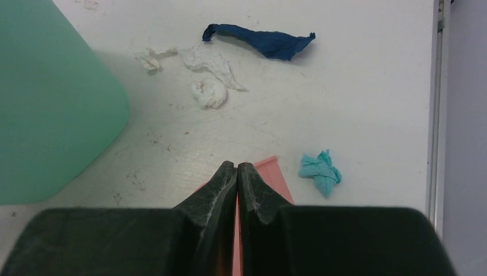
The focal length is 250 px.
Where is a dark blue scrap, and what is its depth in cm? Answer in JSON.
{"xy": [278, 45], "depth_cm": 34.7}
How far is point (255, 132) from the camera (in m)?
0.322
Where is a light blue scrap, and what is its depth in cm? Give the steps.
Pixel: (317, 169)
Edges: (303, 154), (339, 183)
Span in pixels = sqrt((339 - 303)**2 + (183 - 154)**2) = 46 px
Actual span ~ 5.3 cm
Distance = focal length * actual span / span in pixels = 250 * 5.3 / 46 = 28.8 cm
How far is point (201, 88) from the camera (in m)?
0.330
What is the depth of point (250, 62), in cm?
34.9
